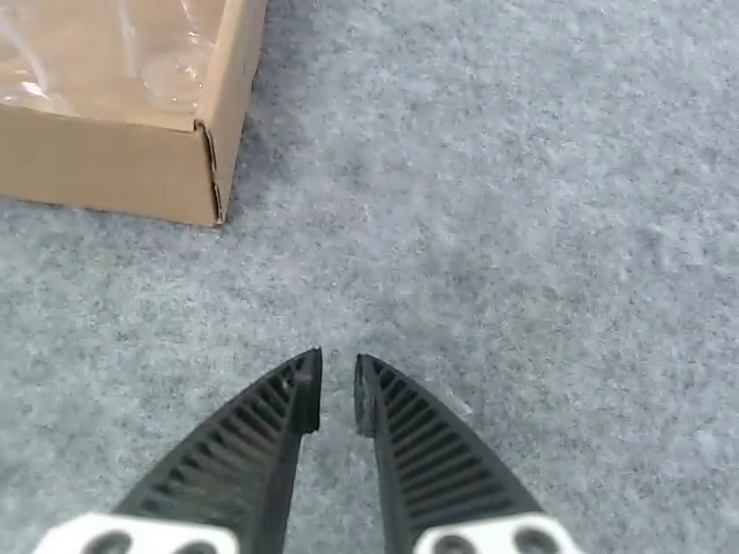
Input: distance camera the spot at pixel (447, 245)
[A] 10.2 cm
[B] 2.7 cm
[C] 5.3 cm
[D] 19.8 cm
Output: [D]
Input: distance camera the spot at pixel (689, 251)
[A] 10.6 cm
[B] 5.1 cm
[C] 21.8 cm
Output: [C]
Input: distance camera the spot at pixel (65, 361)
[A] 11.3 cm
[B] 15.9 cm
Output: [B]
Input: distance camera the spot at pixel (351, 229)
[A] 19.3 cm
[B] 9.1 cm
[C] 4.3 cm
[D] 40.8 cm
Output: [A]
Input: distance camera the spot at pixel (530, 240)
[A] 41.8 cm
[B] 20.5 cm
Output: [B]
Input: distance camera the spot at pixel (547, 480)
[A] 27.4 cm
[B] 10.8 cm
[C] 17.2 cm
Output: [C]
